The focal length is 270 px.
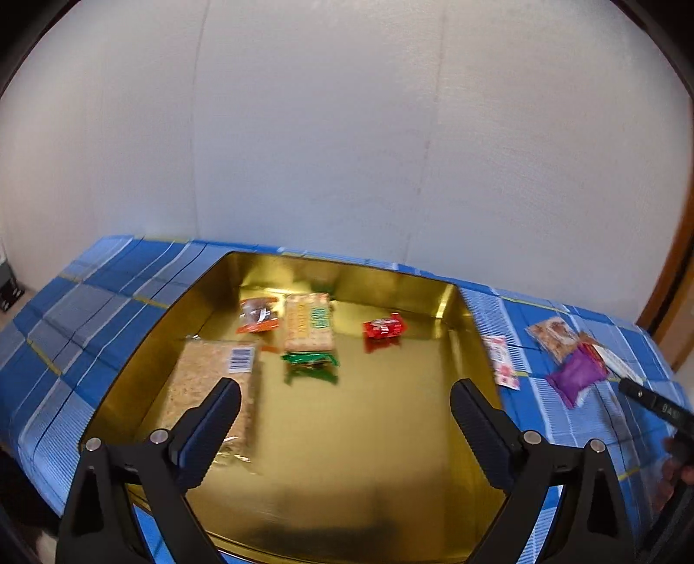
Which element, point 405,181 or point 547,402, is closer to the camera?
point 547,402

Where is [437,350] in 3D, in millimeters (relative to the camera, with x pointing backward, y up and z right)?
(-270, -51, 98)

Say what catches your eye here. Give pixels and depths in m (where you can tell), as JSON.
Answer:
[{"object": "red candy", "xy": [382, 327], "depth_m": 0.265}, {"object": "orange snack", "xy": [257, 314], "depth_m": 0.252}, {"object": "gold tray", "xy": [451, 299], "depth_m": 0.287}, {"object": "rice cracker pack", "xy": [213, 382]}, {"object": "biscuit pack", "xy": [309, 323], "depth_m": 0.254}]

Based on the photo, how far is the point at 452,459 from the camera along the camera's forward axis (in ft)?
0.565

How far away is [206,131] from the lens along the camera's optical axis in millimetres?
329

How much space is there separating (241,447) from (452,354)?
0.709 ft

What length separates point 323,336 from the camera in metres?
0.241

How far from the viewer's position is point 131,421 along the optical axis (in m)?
0.142

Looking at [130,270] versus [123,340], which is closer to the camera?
[123,340]

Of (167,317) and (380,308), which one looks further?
(380,308)

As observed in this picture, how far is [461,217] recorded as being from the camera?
37.7 centimetres

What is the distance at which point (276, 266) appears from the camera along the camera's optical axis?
11.88 inches

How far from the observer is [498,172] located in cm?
32.3

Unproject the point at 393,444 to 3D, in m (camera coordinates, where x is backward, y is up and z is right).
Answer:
(-0.185, -0.110, 0.038)

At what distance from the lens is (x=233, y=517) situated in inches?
4.73

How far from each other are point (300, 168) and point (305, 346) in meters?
0.278

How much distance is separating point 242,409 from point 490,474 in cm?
16.5

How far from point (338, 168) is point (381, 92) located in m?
0.136
